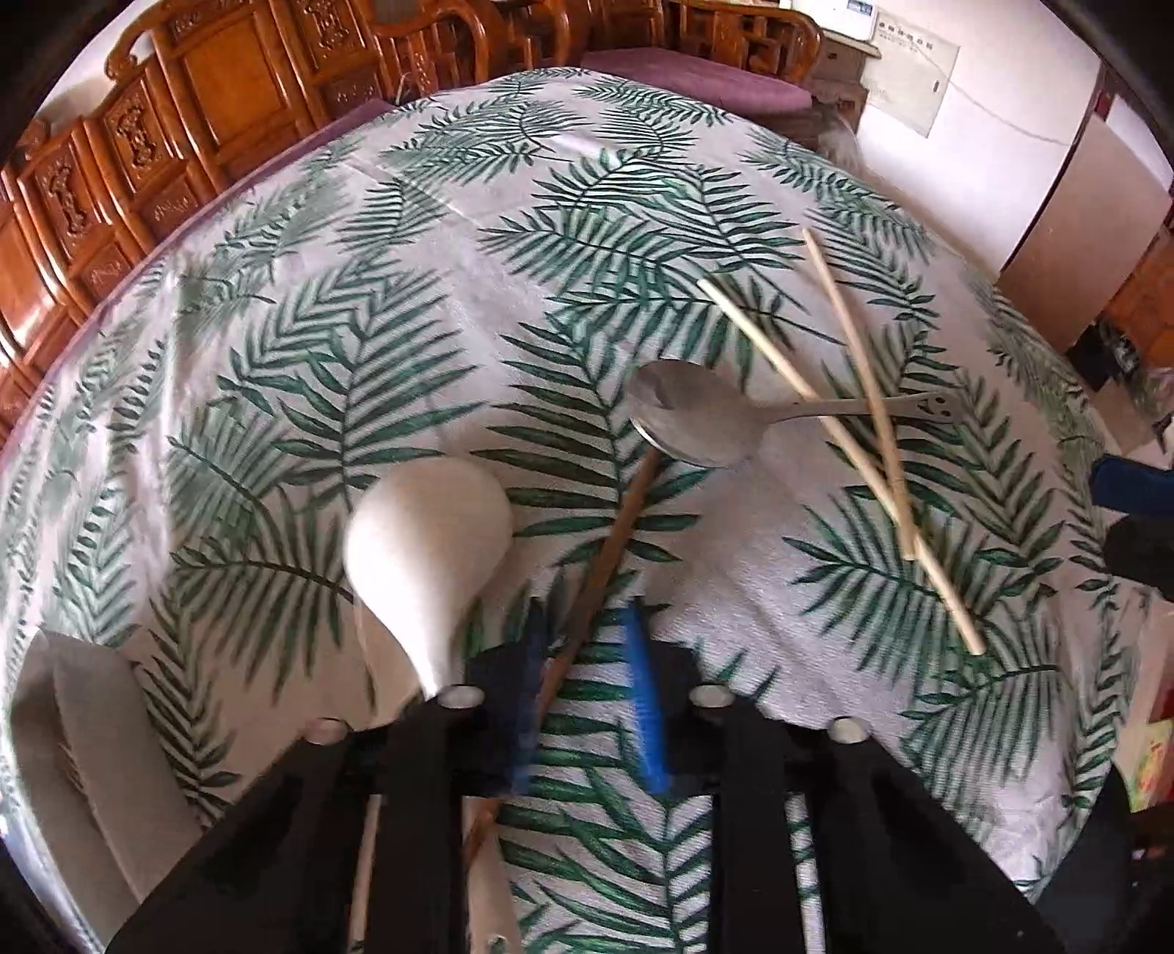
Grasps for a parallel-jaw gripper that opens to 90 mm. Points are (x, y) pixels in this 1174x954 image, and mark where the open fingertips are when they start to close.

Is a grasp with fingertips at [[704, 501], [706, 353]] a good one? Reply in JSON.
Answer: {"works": true}

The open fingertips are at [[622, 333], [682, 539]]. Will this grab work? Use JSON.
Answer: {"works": true}

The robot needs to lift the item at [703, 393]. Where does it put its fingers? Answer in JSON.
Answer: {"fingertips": [[649, 509], [699, 340]]}

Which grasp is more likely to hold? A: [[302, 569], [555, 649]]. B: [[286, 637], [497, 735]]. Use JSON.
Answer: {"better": "A", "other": "slips"}

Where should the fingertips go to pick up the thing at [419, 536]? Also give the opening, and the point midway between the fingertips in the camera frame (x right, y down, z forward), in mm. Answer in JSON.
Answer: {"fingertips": [[346, 515], [527, 604]], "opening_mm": 69, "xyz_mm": [-49, 18, 131]}

